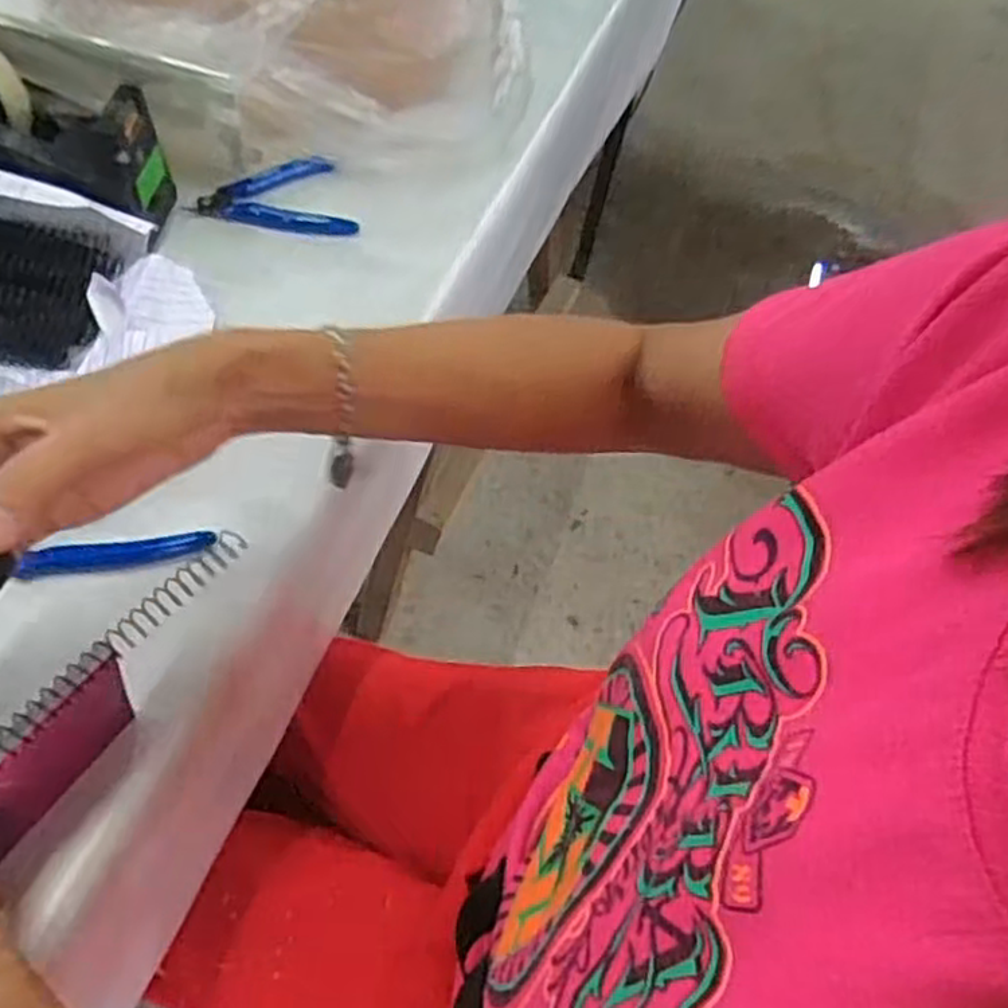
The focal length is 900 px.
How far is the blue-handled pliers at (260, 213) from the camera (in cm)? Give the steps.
Opposite edges: (190, 210), (359, 231)
Real size parallel to the image plane ≈ 12.5 cm
Size in the image = √((359 - 190)² + (231 - 210)²) = 170 px
Depth = focal length · real size / size in the image = 900 · 12.5 / 170 = 66.2 cm
